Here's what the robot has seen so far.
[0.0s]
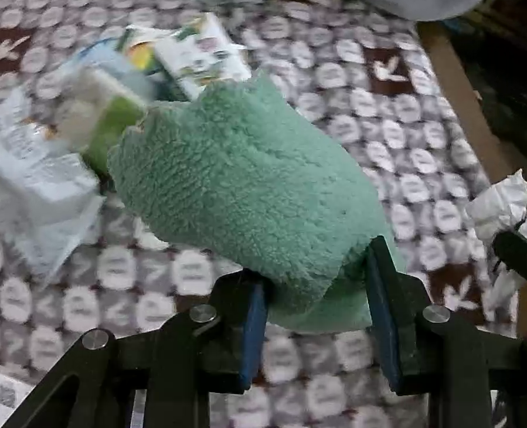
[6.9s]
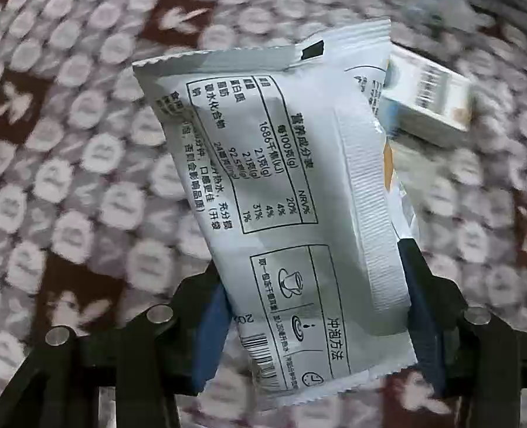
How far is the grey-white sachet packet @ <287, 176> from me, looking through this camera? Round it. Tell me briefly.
Roughly 9 cm.
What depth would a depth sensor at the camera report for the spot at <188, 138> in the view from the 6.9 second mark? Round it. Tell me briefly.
That's 9 cm.
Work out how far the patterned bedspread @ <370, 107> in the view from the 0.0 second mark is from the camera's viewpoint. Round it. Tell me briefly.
Depth: 29 cm.
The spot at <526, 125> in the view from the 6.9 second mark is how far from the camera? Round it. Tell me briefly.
24 cm or so.
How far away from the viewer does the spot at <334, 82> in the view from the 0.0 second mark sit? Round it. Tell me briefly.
Maybe 29 cm.
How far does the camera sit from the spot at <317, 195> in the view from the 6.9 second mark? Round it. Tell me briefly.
Maybe 9 cm.
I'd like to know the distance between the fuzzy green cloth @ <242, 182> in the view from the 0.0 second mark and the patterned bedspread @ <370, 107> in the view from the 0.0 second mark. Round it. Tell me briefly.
Somewhere around 24 cm.
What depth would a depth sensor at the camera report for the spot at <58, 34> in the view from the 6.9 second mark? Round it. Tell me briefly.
22 cm, roughly.
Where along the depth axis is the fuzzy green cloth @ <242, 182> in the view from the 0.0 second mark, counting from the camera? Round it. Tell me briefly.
I'd estimate 9 cm.
